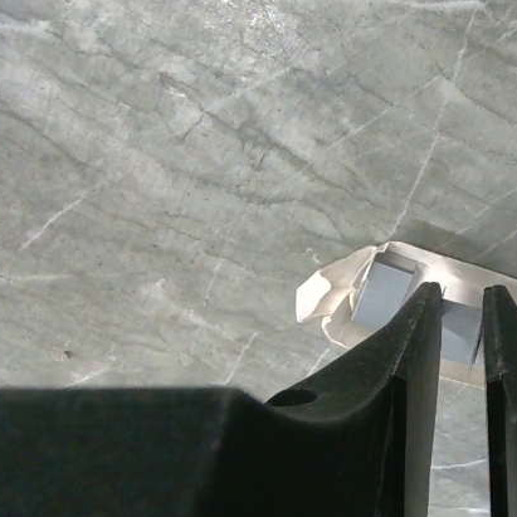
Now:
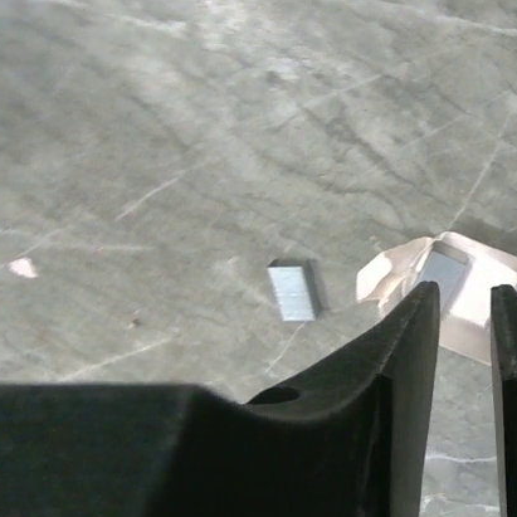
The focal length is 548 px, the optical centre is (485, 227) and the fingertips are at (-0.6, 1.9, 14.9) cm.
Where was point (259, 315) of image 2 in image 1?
[199, 337]
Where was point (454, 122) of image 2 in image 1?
[382, 116]
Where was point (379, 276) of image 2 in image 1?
[320, 291]
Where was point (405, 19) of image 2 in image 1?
[307, 0]
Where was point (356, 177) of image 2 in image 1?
[280, 186]
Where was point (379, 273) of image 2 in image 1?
[319, 289]
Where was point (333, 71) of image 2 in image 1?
[234, 67]
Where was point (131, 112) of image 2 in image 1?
[10, 129]
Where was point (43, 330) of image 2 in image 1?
out of view
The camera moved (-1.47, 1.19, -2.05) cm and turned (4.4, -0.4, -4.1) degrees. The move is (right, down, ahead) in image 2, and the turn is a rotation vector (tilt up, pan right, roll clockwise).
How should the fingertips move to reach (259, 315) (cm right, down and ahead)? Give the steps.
Match in image 1: (199, 337)
Lens distortion: small
With the camera's turn undone = (199, 337) rotated by (-4.4, 0.4, 4.1) degrees = (190, 360)
Parallax in x = 190 - 259 = -69 px
Pixels from centre = 190 - 485 = -295 px
Depth = (focal length * move right - pixels from centre * move ahead) / parallax = (548 * (-1.47) - (-295) * (-2.05)) / (-69) = (-805.56 - 604.75) / (-69) = -1410.31 / (-69) = 20.4 cm
Right of the camera = (x - centre x) * depth / focal length = (259 - 485) * 20.4 / 548 = -8.4 cm
Down from the camera = (y - centre y) * depth / focal length = (315 - 227) * 20.4 / 548 = 3.3 cm
From the fingertips = (right, down, depth) - fingertips = (-8.4, 3.3, 20.4) - (-0.6, 1.9, 14.9) = (-7.8, 1.4, 5.5) cm
Between the fingers? no
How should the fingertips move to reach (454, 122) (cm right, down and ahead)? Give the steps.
Match in image 1: (382, 116)
Lens distortion: small
With the camera's turn undone = (382, 116) rotated by (-4.4, 0.4, 4.1) degrees = (394, 152)
Parallax in x = 394 - 454 = -60 px
Pixels from centre = 394 - 485 = -91 px
Depth = (focal length * move right - pixels from centre * move ahead) / parallax = (548 * (-1.47) - (-91) * (-2.05)) / (-60) = (-805.56 - 186.55) / (-60) = -992.11 / (-60) = 16.5 cm
Right of the camera = (x - centre x) * depth / focal length = (454 - 485) * 16.5 / 548 = -0.9 cm
Down from the camera = (y - centre y) * depth / focal length = (122 - 227) * 16.5 / 548 = -3.2 cm
From the fingertips = (right, down, depth) - fingertips = (-0.9, -3.2, 16.5) - (-0.6, 1.9, 14.9) = (-0.3, -5.1, 1.6) cm
Between the fingers? no
